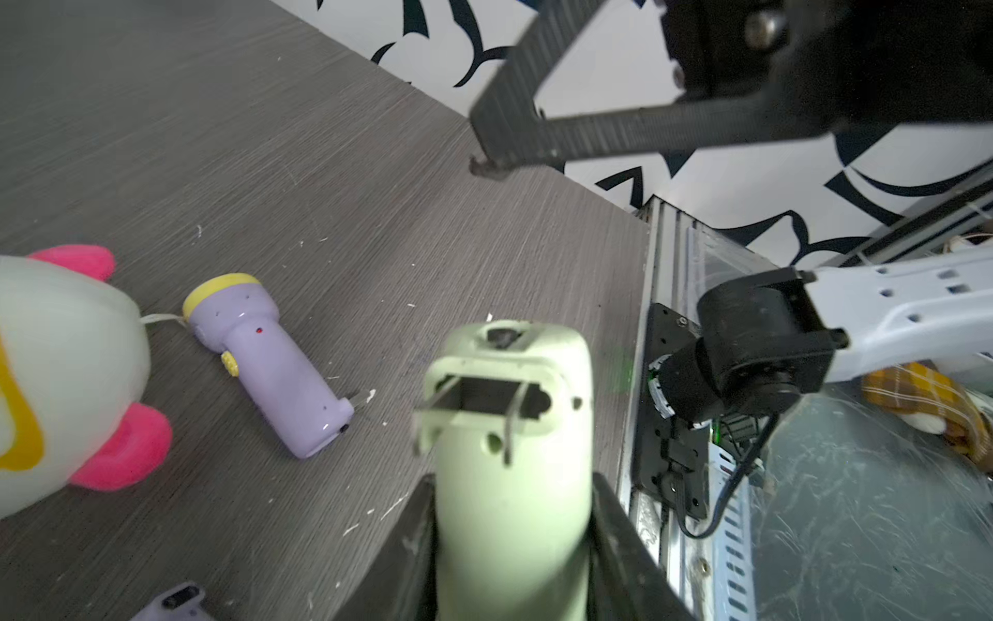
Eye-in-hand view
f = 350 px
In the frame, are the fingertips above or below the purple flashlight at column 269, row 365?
below

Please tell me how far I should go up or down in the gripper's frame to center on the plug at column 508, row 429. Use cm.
up by 4.1

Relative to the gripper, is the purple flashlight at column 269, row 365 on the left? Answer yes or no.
yes

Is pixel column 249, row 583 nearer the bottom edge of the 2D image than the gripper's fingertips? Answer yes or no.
yes

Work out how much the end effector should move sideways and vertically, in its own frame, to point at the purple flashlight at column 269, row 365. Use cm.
left by 14.8; down by 4.5

